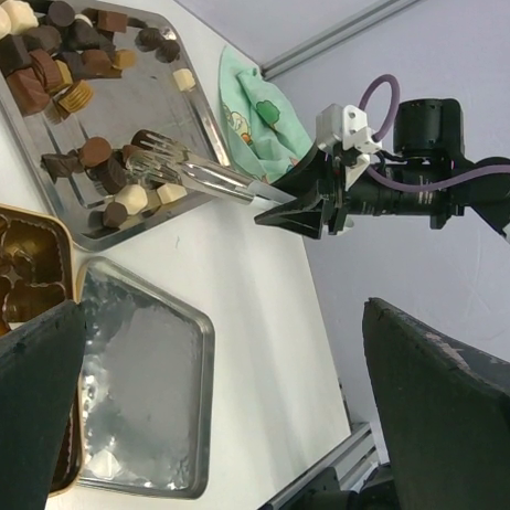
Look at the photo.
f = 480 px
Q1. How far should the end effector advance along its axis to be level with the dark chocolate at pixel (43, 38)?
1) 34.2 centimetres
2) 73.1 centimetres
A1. 1)

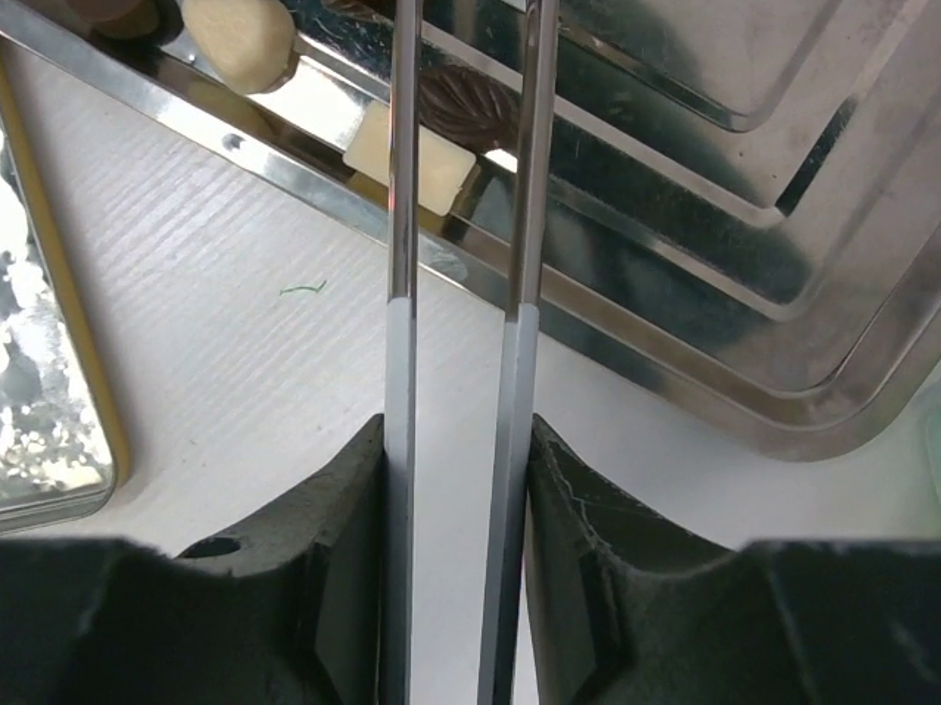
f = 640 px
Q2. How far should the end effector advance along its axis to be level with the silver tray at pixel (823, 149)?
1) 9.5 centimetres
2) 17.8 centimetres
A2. 1)

